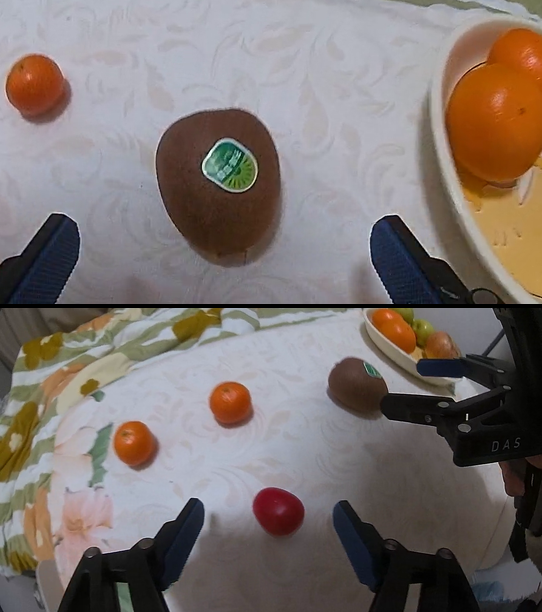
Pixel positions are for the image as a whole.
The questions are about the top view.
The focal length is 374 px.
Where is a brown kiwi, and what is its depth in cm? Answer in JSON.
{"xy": [218, 177], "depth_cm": 13.9}
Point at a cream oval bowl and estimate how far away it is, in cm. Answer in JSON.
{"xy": [443, 92], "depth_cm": 16.3}
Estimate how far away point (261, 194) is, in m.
0.142
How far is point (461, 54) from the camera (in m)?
0.183
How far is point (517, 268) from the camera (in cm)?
13.4
